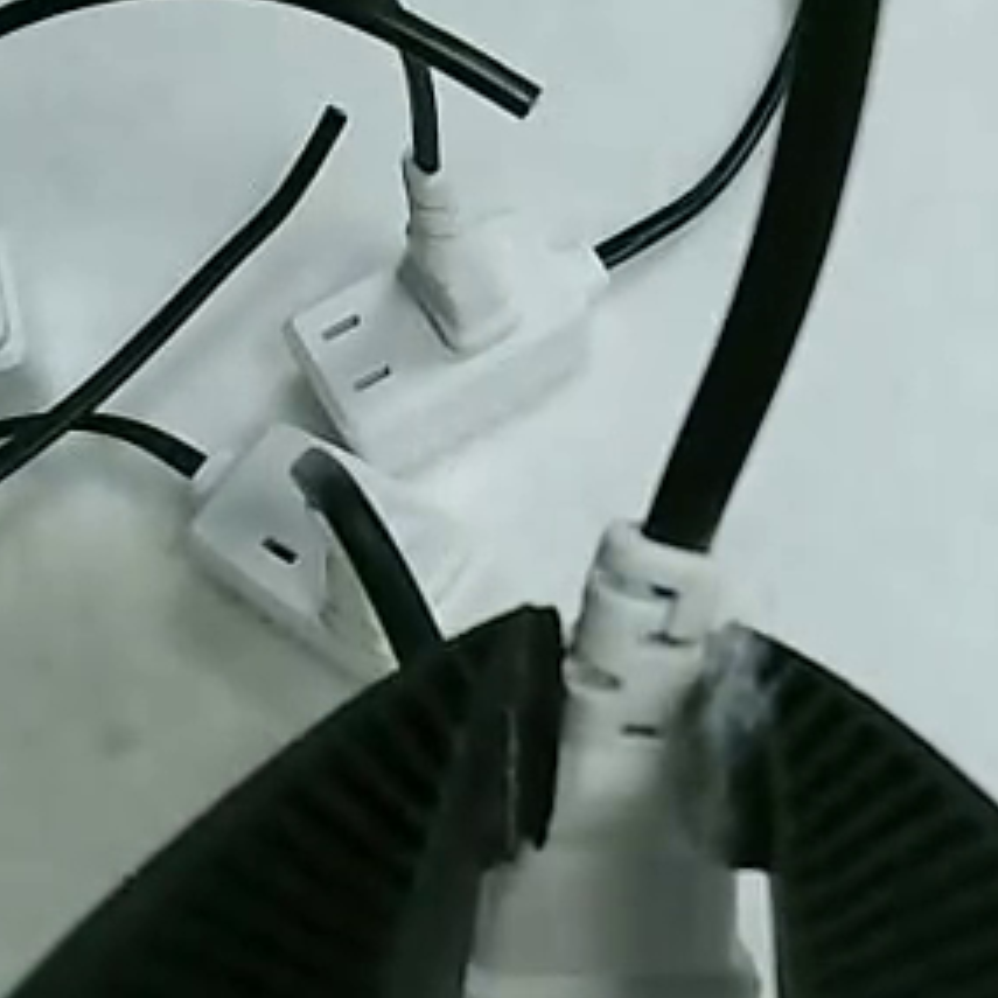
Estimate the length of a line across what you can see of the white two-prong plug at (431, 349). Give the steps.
Real size ≈ 5.1 cm
Edges: (360, 449), (524, 222)
Size in pixels = √((524 − 360)² + (449 − 222)²) = 280 px
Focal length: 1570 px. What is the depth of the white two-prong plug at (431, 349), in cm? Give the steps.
Depth = focal length × real size ÷ size in pixels = 1570 × 5.1 ÷ 280 = 28.6 cm
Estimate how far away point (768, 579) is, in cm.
27.1
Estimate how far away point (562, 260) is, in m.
0.28
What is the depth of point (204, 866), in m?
0.10
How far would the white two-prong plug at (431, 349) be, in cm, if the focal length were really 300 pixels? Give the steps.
Depth = focal length × real size ÷ size in pixels = 300 × 5.1 ÷ 280 = 5.5 cm
